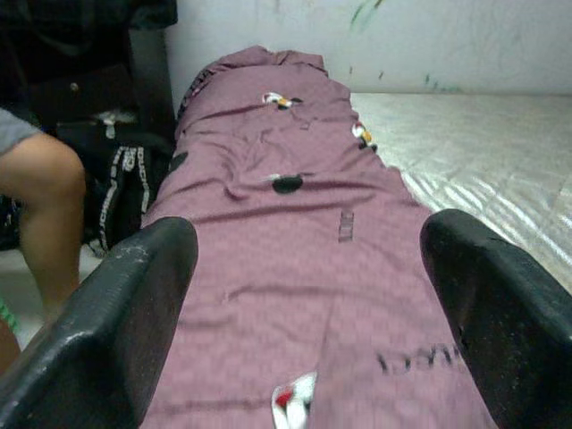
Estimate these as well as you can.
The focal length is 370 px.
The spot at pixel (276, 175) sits 706 mm from the camera.
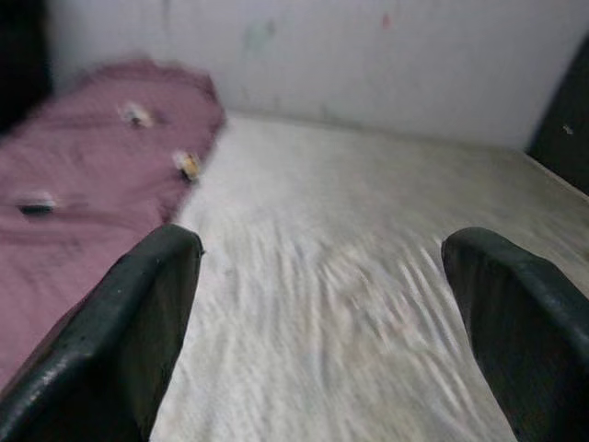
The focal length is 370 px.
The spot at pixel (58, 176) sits 791 mm from the camera.
